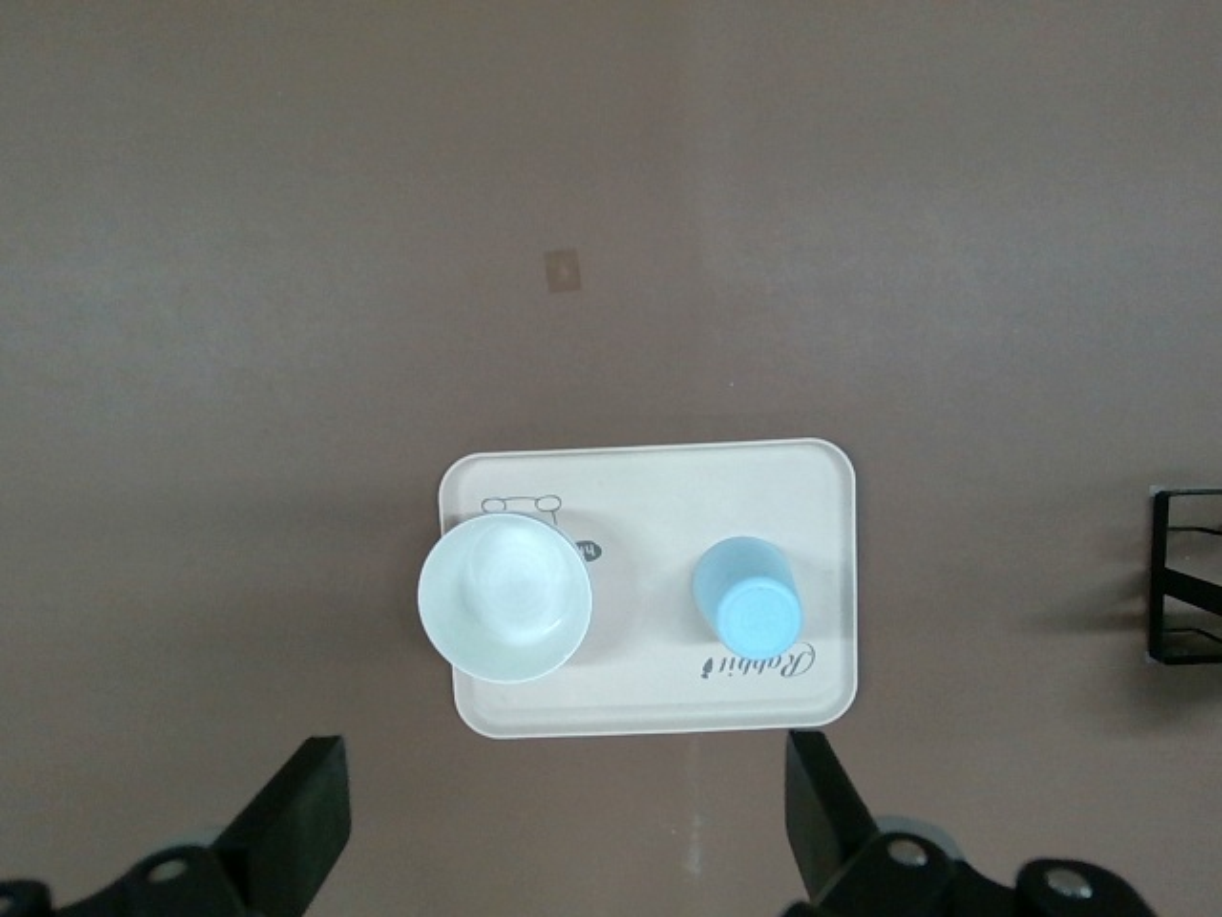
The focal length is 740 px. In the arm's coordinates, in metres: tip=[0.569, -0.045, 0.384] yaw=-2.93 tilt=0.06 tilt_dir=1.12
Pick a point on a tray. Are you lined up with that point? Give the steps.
Tray: at (642, 511)
Where the gripper would land: (621, 481)
Gap right in the picture: about 0.015 m
Gap up in the picture: about -0.023 m
Picture right, in the arm's axes = (cos(yaw), sin(yaw)) = (cos(-2.93), sin(-2.93)) = (-0.978, -0.210)
Picture up, in the arm's axes = (-sin(yaw), cos(yaw)) = (0.210, -0.978)
Move = gap right * picture right + gap up * picture up = 0.015 * (-0.978, -0.210) + (-0.023) * (0.210, -0.978) = (-0.019, 0.019) m
New position = tip + move = (0.569, -0.045) + (-0.019, 0.019) = (0.550, -0.026) m
Length of the move = sqrt((-0.019)^2 + 0.019^2) = 0.027 m
Lined up (within 0.02 m)? 0.027 >= 0.02, so no
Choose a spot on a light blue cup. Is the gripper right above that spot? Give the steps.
Light blue cup: at (745, 591)
Where the gripper would land: (621, 481)
Gap right in the picture: about 0.080 m
Gap up in the picture: about -0.059 m
Picture right, in the arm's axes = (cos(yaw), sin(yaw)) = (cos(-2.93), sin(-2.93)) = (-0.978, -0.210)
Picture up, in the arm's axes = (-sin(yaw), cos(yaw)) = (0.210, -0.978)
Move = gap right * picture right + gap up * picture up = 0.080 * (-0.978, -0.210) + (-0.059) * (0.210, -0.978) = (-0.091, 0.041) m
New position = tip + move = (0.569, -0.045) + (-0.091, 0.041) = (0.478, -0.004) m
Length of the move = sqrt((-0.091)^2 + 0.041^2) = 0.100 m
Lined up (within 0.02 m)? 0.100 >= 0.02, so no
